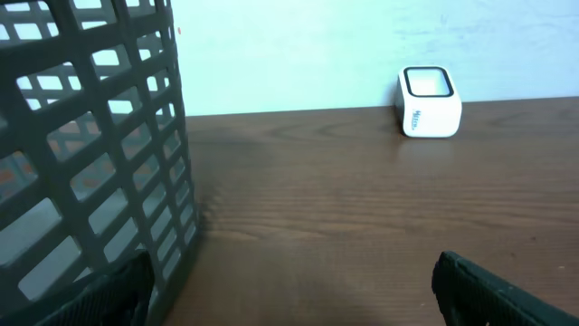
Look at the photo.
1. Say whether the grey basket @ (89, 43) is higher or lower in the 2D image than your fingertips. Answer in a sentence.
In the 2D image, the grey basket @ (89, 43) appears higher than the fingertips.
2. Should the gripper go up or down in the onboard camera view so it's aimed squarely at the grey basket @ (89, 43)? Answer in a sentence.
It has to go up to point at the grey basket @ (89, 43).
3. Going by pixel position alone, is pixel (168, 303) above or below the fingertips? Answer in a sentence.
Pixel (168, 303) appears below the fingertips in the frame.
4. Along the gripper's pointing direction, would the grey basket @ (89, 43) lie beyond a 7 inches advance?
No.
